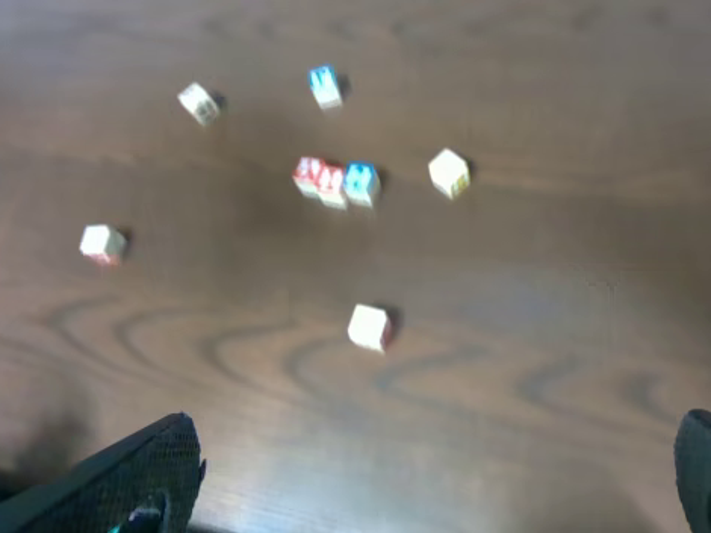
- If this photo were rotated 90 degrees counterclockwise, would the cube located at [450, 167] end up below or above the blue-and-white block located at [324, 84]?
= above
- To bring the cube located at [450, 167] into the middle of the view after focusing on the blue-and-white block located at [324, 84], should I tell the operator to pan left or right?
= right
- If this photo were flipped upside down, would the cube located at [450, 167] appear above the blue-and-white block located at [324, 84]?
= yes
